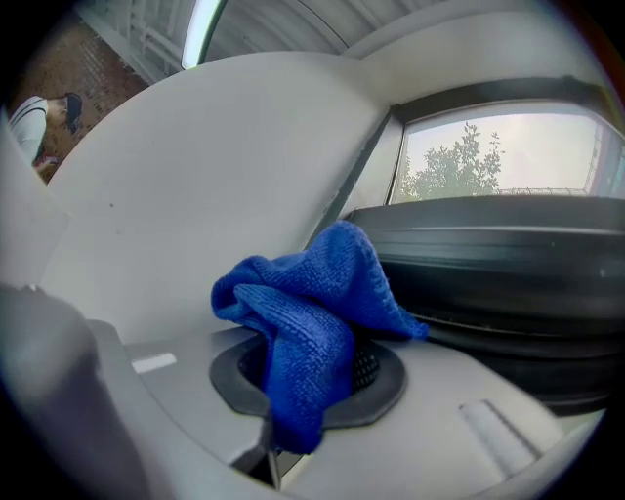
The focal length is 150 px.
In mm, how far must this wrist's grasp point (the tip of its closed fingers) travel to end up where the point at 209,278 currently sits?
101

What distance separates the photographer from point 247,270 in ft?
0.262

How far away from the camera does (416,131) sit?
47.8 centimetres

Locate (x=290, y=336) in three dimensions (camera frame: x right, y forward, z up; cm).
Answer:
(-1.1, 6.5, -4.3)

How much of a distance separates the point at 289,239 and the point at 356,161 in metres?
0.221

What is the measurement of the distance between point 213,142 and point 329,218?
0.561 feet

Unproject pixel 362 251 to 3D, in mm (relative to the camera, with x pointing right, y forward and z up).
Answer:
(23, 68, -2)

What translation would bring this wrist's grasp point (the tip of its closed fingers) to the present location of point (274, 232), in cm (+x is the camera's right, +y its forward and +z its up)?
(-4.0, 6.7, 6.9)

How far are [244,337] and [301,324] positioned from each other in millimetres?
33

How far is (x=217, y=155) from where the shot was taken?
13.2 cm

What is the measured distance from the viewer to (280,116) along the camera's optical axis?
18.0 centimetres

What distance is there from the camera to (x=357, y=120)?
313mm

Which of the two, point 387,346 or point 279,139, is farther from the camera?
point 279,139

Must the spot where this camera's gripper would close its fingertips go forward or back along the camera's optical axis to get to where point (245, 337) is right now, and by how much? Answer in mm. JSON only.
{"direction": "back", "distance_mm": 38}

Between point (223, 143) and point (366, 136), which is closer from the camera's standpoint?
point (223, 143)

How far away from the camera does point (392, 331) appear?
71 millimetres

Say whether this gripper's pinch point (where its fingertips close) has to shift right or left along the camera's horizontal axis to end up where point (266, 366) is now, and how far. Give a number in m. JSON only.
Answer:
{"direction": "left", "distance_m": 0.023}

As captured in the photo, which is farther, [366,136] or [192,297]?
[366,136]

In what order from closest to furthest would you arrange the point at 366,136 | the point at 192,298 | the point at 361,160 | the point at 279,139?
the point at 192,298
the point at 279,139
the point at 361,160
the point at 366,136

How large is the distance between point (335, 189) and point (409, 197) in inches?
7.93

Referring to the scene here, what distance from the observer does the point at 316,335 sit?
0.065 metres

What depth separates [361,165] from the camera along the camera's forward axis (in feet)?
0.806

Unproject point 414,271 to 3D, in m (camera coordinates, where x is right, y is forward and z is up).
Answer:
(0.063, 0.081, -0.016)

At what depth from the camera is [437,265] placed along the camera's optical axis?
0.068 meters

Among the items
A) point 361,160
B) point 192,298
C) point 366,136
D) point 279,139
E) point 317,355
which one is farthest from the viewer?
point 366,136

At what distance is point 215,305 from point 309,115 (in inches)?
12.13

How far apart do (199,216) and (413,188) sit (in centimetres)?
42.1
